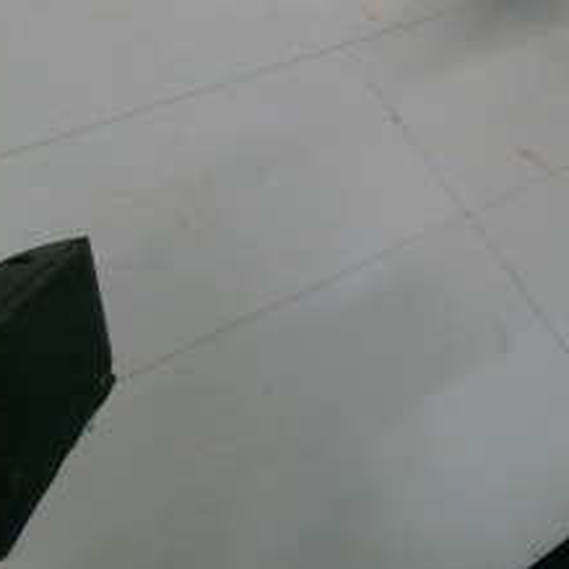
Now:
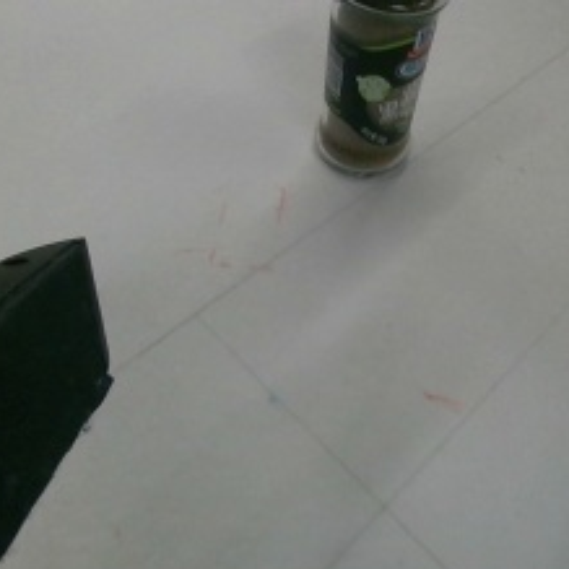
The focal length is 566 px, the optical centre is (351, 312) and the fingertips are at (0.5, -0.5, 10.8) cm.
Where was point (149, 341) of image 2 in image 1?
[301, 54]
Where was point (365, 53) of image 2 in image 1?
out of view
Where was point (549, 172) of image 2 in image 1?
out of view
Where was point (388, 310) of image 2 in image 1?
[504, 83]
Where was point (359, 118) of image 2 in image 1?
out of view
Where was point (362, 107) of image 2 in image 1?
out of view
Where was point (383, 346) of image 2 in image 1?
[493, 107]
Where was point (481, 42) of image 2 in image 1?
out of view
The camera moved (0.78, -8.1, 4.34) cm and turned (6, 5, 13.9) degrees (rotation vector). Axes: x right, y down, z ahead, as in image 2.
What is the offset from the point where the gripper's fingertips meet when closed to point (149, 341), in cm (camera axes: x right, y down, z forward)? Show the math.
Same point in image 1: (301, 54)
Lens distortion: small
With the camera's turn undone = (301, 54) rotated by (-6, -5, -13.9) degrees = (202, 143)
Disparity in y = 143 − 341 = -198 px
Pixels from centre = 143 − 312 = -169 px
Depth = (focal length × move down − pixels from centre × move ahead) / disparity = (566 × (-8.1) − (-169) × 4.34) / (-198) = (-4584.6 − (-733.46)) / (-198) = -3851.14 / (-198) = 19.5 cm
Right of the camera = (x − centre x) × depth / focal length = (149 − 351) × 19.5 / 566 = -7.0 cm
Down from the camera = (y − centre y) × depth / focal length = (341 − 312) × 19.5 / 566 = 1.0 cm
From the fingertips = (right, down, depth) − fingertips = (-7.0, 1.0, 19.5) − (0.5, -0.5, 10.8) = (-7.5, 1.5, 8.7) cm
If I closed now, would that point be between the fingertips? no
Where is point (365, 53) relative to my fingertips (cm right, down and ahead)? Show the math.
Same point in image 1: out of view, so can't triangulate
Estimated depth ≈ 19.5 cm
Right of the camera = (x − centre x) × depth / focal length = (365 − 351) × 19.5 / 566 = 0.5 cm
Down from the camera = (y − centre y) × depth / focal length = (53 − 312) × 19.5 / 566 = -8.9 cm
From the fingertips = (right, down, depth) − fingertips = (0.5, -8.9, 19.5) − (0.5, -0.5, 10.8) = (0.0, -8.4, 8.7) cm
If I closed now, would that point be between the fingertips? no
